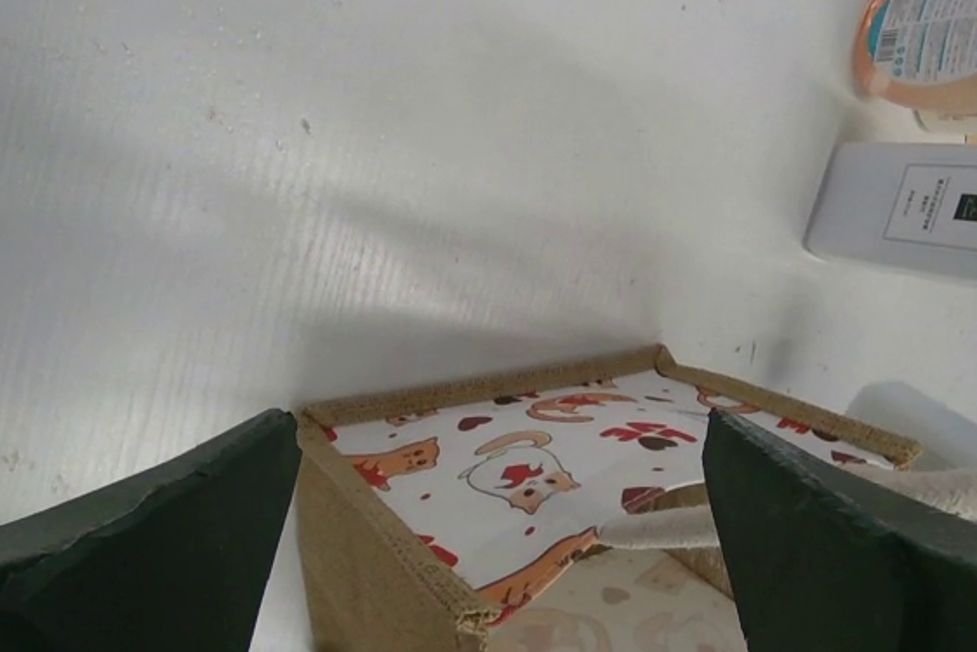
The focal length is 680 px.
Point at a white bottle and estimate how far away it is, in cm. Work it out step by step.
Location: (939, 209)
Edges: (930, 274), (935, 144)
Apparent span = √((935 − 930)² + (274 − 144)²) = 130 px
Actual span ≈ 7.6 cm
Distance = focal length × actual span / apparent span = 680 × 7.6 / 130 = 39.8 cm
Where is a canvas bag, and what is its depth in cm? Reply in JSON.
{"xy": [405, 609], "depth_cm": 22.4}
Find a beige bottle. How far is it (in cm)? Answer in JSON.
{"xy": [958, 42], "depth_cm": 37.7}
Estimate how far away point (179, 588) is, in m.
0.100
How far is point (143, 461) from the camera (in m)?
0.268
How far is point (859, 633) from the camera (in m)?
0.079
